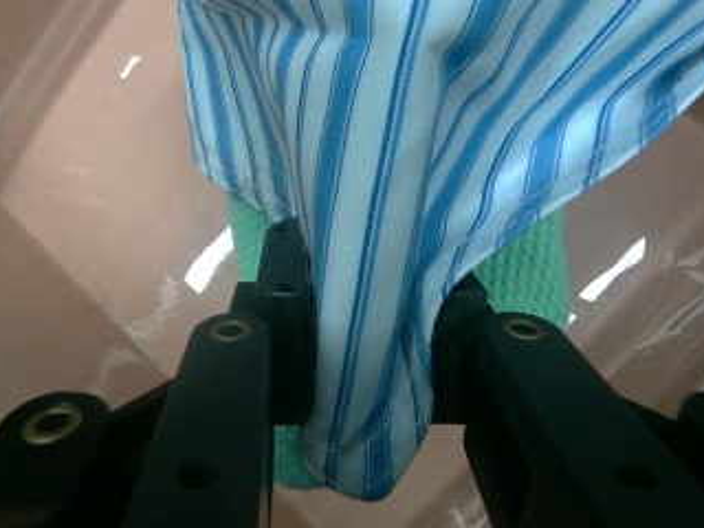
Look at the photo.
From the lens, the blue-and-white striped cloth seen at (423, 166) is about 7.0 cm away.
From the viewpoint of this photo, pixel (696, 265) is 14.6 cm away.
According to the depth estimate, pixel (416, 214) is 7.3 cm from the camera.
